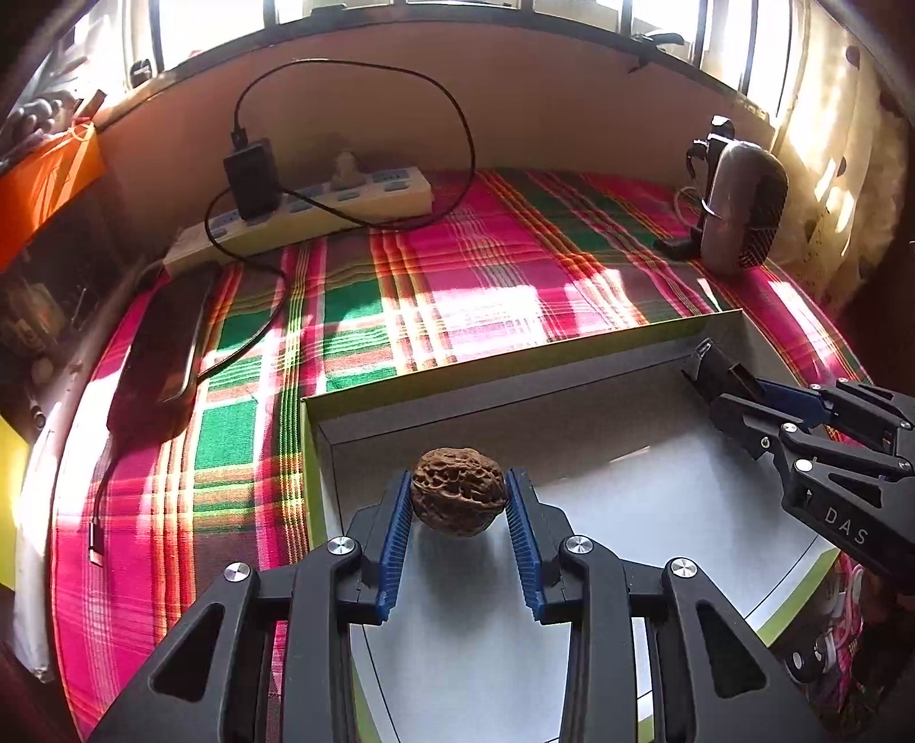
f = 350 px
> I'm wondering whether the brown walnut is less wide than 10 mm. Answer yes or no.
No.
> I'm trying to tell which is farther from the camera, the brown walnut or the plaid cloth. Answer in a sentence.
Out of the brown walnut and the plaid cloth, the one further from the camera is the plaid cloth.
